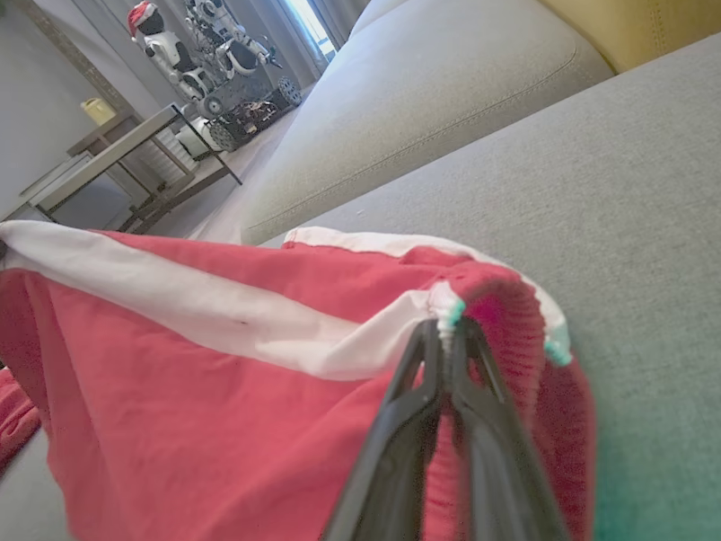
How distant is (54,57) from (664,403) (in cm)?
401.7

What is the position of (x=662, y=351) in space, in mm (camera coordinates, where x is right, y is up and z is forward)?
(101, -27, 133)

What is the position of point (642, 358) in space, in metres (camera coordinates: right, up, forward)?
(0.096, -0.030, 0.136)

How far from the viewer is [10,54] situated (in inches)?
118.56

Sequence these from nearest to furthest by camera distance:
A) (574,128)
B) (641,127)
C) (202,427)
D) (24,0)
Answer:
1. (202,427)
2. (641,127)
3. (574,128)
4. (24,0)

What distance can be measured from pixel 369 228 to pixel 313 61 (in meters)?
3.721

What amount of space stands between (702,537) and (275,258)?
187 mm

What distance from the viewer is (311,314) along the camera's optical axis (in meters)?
0.190

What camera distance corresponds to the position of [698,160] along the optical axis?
0.184m

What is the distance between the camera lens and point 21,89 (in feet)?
9.818

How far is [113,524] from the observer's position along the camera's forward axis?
205mm

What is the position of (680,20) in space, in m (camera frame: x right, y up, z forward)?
(0.309, 0.247, 0.390)

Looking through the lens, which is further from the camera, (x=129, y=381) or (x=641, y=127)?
(x=641, y=127)

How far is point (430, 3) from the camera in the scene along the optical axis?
1.114 meters

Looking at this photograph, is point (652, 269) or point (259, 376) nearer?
point (652, 269)

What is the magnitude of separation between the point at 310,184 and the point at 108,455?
0.476 m

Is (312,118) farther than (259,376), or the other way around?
(312,118)

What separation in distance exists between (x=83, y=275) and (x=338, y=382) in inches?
5.85

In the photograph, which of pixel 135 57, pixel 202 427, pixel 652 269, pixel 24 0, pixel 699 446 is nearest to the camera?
pixel 699 446

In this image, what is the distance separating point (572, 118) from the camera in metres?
0.287

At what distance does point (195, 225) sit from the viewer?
92.32 inches

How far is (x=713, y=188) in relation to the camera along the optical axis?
0.548ft

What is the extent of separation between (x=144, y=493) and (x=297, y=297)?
0.312 ft
